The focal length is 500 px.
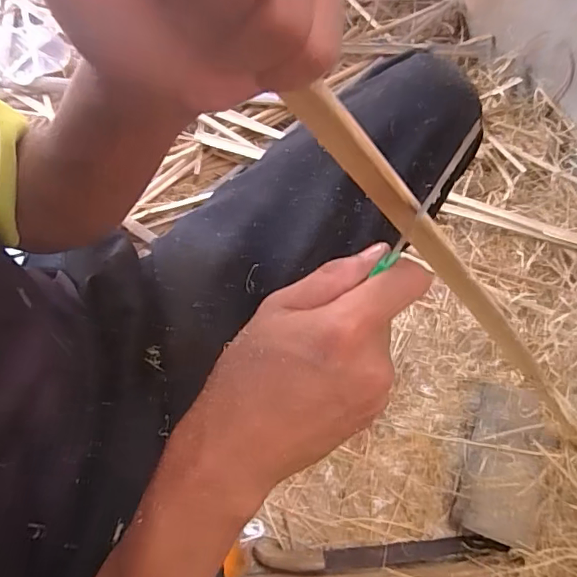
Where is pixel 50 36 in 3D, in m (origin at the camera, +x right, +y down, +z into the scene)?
(-0.431, -0.456, 0.907)

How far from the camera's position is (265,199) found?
1.328 feet

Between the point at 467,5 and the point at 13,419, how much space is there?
1046mm

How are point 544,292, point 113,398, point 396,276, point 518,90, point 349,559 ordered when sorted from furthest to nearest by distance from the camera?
point 518,90
point 544,292
point 349,559
point 113,398
point 396,276

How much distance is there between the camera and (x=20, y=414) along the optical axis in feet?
1.023

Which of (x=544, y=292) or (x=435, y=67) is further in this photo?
(x=544, y=292)

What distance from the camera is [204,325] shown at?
1.305 ft

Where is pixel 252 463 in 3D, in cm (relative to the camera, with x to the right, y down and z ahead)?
(-1.6, 7.7, 22.1)

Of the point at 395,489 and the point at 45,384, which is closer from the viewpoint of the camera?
the point at 45,384

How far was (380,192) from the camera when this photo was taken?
225 millimetres

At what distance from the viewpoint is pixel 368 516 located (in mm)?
710

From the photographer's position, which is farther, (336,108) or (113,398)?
(113,398)

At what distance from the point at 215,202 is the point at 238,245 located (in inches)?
2.05

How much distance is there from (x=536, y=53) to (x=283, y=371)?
890 mm

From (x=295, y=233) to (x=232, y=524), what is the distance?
22.8cm

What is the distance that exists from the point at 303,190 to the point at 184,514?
254 mm

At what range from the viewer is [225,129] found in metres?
0.856

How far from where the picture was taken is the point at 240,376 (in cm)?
22.3

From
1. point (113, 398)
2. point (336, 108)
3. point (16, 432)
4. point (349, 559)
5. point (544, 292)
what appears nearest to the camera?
point (336, 108)

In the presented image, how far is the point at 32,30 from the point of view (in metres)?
0.901

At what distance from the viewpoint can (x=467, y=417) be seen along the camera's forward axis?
748 mm

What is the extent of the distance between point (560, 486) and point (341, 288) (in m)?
0.617

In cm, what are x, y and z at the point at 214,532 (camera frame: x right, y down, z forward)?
(-3.3, 10.9, 22.4)
